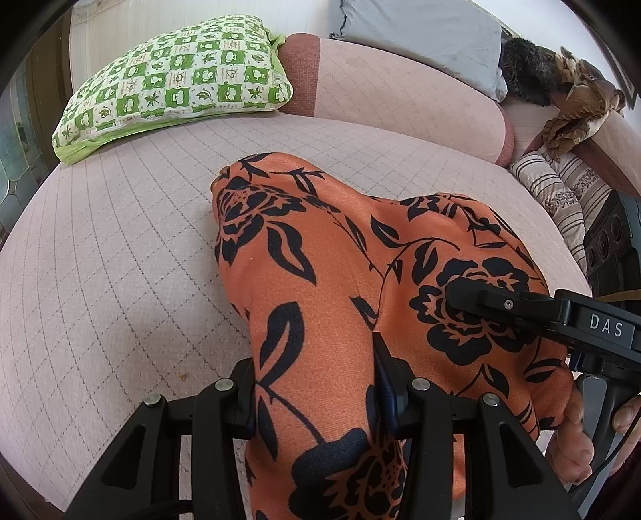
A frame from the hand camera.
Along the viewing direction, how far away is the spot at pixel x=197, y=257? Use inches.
approx. 7.8 in

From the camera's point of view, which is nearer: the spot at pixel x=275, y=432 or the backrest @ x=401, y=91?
the spot at pixel x=275, y=432

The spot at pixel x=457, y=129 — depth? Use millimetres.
approx. 529 mm

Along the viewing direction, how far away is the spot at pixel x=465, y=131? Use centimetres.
approx. 53.3 cm

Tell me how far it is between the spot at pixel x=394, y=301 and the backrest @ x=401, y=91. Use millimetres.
approx. 604 mm

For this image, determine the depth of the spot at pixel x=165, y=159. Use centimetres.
approx. 28.7 cm

